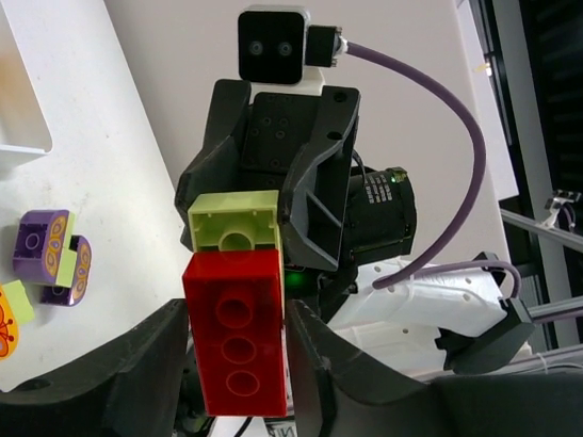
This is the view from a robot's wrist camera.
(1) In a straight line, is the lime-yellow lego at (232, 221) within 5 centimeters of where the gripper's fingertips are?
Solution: Yes
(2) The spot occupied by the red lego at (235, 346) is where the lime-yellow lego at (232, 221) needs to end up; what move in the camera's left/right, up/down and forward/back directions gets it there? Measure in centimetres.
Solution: Right 0 centimeters, down 4 centimeters, back 0 centimeters
